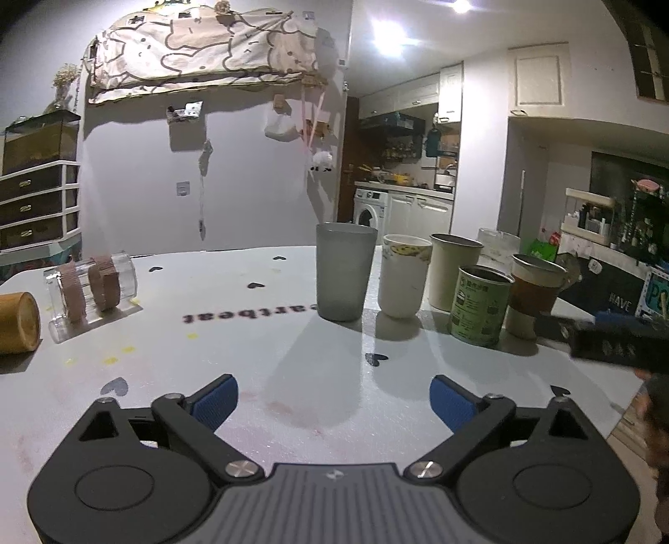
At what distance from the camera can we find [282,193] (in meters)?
1.25

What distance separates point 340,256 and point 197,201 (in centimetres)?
102.7

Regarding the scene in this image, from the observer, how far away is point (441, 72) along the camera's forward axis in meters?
1.84

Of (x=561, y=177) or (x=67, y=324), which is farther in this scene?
(x=561, y=177)

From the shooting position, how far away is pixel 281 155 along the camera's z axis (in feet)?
3.88

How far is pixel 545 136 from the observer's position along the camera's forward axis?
1468mm

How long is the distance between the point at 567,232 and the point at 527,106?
0.76 meters

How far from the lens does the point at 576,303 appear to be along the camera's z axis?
132.5cm

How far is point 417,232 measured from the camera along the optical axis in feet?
8.06

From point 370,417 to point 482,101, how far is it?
7.149 ft

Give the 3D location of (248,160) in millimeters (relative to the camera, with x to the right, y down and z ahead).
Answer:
(-347, -592, 1143)

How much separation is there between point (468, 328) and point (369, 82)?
10.227ft

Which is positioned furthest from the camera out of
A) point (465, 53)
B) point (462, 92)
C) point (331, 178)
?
point (462, 92)

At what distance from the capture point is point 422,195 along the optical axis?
234.7cm

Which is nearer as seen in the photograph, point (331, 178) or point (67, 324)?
point (67, 324)

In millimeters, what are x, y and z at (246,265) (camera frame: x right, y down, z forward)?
(-165, -76, 576)

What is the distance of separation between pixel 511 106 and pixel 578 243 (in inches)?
35.25

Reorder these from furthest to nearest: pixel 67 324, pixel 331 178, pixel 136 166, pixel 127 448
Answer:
1. pixel 331 178
2. pixel 136 166
3. pixel 67 324
4. pixel 127 448

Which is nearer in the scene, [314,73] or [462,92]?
[314,73]

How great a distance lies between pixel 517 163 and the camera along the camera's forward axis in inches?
62.20

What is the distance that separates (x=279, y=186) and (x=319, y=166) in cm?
19.1

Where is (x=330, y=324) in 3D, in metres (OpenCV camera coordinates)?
(-0.004, 0.023, 0.379)

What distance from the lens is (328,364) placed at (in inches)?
11.83
